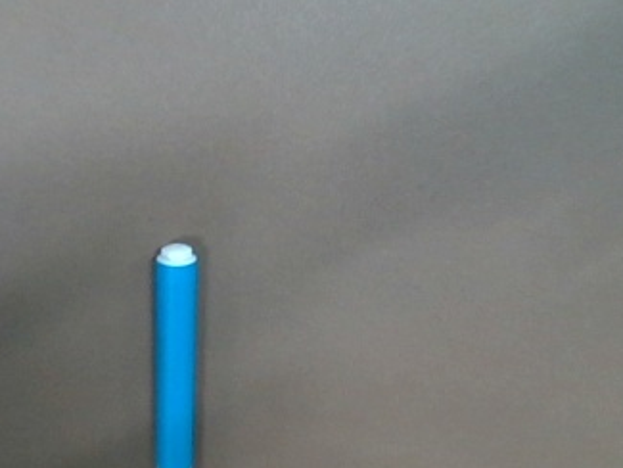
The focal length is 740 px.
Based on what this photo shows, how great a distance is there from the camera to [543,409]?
13.08 inches

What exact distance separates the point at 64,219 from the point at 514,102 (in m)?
0.18

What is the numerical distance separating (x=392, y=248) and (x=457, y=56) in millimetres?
76

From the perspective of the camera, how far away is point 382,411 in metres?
0.32

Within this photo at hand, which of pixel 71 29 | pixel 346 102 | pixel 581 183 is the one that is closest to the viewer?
pixel 71 29

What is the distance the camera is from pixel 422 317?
0.31 m

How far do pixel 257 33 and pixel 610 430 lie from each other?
22.9cm

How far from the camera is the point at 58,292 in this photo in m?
0.29

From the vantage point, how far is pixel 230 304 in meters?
0.30

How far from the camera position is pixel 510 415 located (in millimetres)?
331

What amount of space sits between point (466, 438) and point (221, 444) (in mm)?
108

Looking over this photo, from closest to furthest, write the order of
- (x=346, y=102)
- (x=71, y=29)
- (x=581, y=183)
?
(x=71, y=29)
(x=346, y=102)
(x=581, y=183)

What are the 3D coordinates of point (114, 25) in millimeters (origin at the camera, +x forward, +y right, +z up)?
(270, -72, 75)

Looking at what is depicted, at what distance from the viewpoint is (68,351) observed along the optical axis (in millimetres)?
296

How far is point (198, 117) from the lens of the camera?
11.10 inches

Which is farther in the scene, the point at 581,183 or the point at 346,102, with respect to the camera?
the point at 581,183

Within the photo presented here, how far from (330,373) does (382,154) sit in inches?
3.66

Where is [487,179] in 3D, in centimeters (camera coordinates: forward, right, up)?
(30.3, 6.8, 2.0)

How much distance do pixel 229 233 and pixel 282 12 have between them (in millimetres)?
84

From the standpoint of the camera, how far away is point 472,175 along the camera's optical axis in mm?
302

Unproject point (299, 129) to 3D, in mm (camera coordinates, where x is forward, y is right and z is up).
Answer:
(288, -5, 39)

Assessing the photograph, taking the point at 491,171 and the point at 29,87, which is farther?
the point at 491,171
